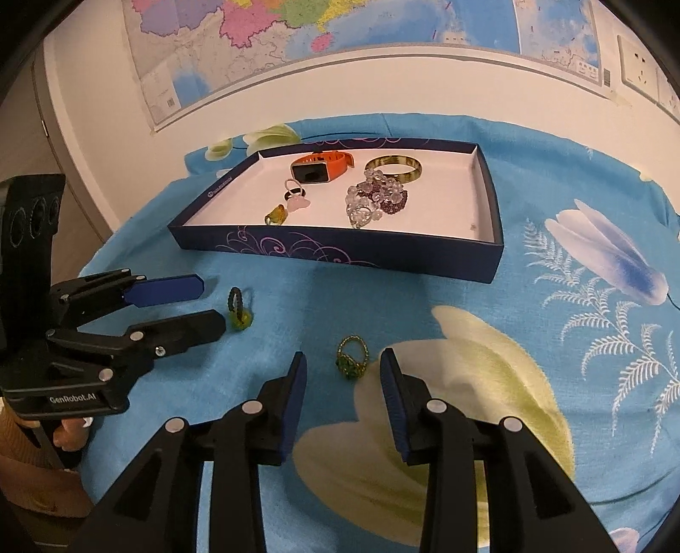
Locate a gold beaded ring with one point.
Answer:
(349, 357)

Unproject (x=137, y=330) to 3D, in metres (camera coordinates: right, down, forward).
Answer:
(-0.097, 0.017, 0.096)

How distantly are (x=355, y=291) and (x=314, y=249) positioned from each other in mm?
42

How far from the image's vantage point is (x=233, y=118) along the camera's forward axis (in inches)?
15.25

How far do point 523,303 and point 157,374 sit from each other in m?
0.25

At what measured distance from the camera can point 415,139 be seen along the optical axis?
0.821 feet

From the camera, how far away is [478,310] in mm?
135

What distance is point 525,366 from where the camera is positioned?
0.10 metres

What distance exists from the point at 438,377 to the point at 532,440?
0.06 m

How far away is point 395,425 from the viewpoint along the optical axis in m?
0.08

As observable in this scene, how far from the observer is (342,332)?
144 millimetres

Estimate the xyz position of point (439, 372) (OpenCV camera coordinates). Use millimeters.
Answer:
(48, 38, 116)

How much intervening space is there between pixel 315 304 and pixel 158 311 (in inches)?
5.78

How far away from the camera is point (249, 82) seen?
320mm

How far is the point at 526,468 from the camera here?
4.5 centimetres

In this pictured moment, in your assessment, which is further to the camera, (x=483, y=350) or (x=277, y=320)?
(x=277, y=320)

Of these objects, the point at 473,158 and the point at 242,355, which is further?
the point at 473,158

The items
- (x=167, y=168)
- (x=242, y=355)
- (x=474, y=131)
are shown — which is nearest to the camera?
(x=242, y=355)
